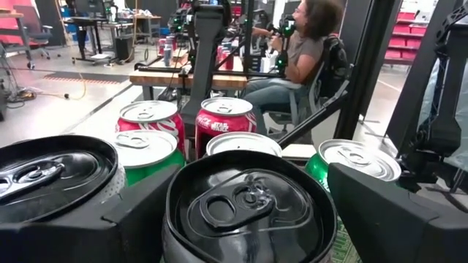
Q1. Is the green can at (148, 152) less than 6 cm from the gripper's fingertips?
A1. No.

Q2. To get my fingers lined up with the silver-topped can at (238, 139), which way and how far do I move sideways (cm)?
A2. left by 0.8

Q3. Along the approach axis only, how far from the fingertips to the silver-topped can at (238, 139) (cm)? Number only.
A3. 7.2

